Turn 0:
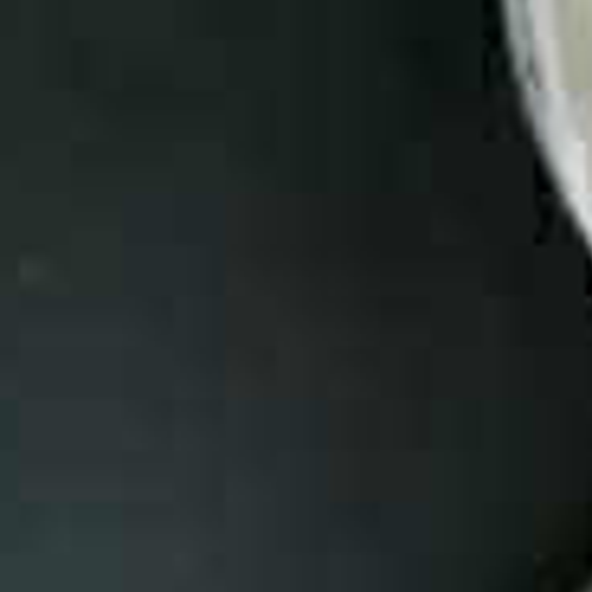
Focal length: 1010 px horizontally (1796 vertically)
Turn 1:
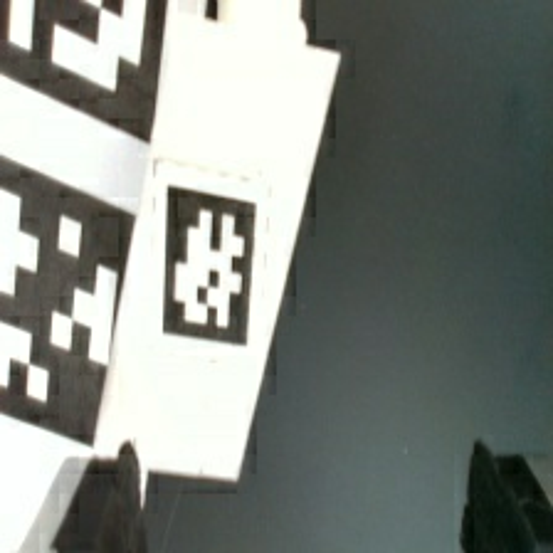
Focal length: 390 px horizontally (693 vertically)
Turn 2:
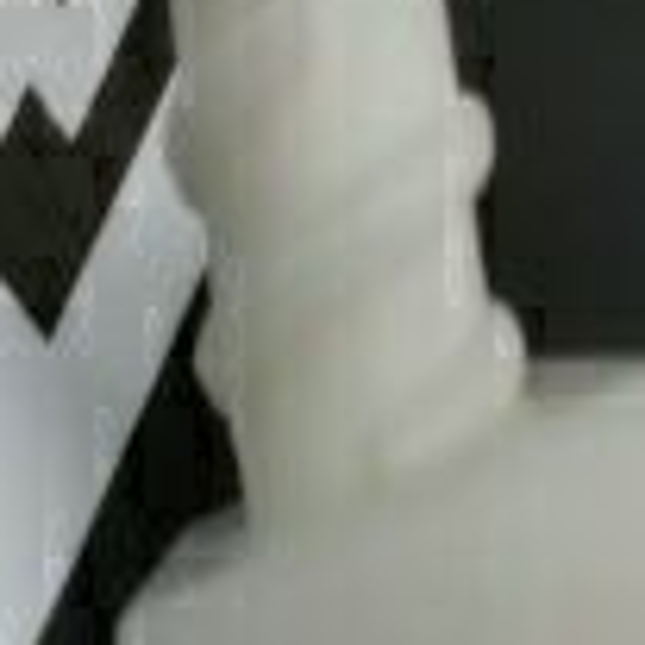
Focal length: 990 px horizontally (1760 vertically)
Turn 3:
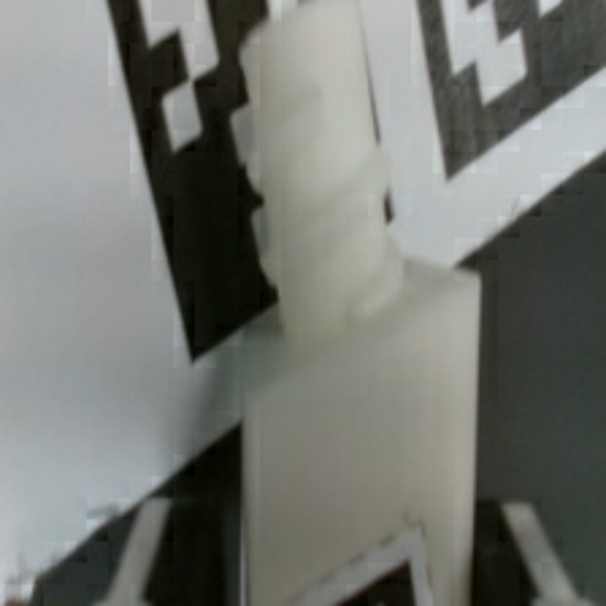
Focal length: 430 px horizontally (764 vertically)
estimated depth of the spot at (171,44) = 9 cm
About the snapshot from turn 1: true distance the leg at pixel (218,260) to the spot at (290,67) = 3 cm
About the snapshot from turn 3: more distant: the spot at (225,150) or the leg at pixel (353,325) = the spot at (225,150)
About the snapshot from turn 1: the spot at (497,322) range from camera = 14 cm
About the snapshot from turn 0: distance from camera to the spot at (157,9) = 21 cm
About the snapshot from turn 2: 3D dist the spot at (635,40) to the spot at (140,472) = 6 cm
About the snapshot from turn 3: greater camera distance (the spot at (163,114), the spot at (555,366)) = the spot at (555,366)
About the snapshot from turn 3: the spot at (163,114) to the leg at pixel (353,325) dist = 5 cm
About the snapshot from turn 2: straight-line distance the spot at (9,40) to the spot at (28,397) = 2 cm
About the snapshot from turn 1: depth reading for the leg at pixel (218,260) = 9 cm
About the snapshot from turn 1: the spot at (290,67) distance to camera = 8 cm
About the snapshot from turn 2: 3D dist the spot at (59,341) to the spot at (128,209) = 1 cm
